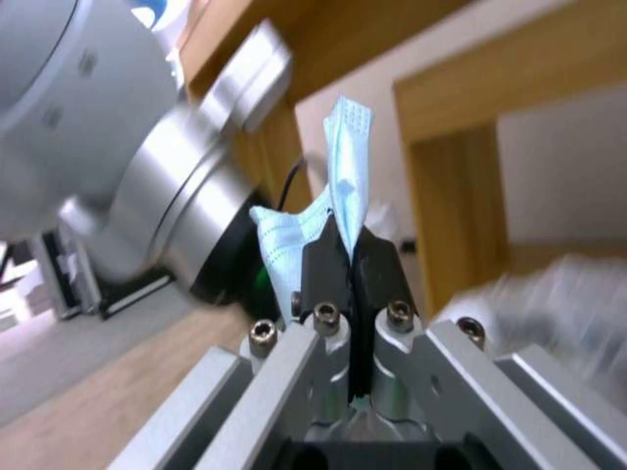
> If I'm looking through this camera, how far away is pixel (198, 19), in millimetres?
about 697 mm
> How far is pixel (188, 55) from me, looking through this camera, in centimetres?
about 77.3 cm
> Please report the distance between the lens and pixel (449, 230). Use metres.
about 0.641 m
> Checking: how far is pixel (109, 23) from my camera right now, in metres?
about 0.146 m
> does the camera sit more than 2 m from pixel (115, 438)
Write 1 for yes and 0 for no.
0
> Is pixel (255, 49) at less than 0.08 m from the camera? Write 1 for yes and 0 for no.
0
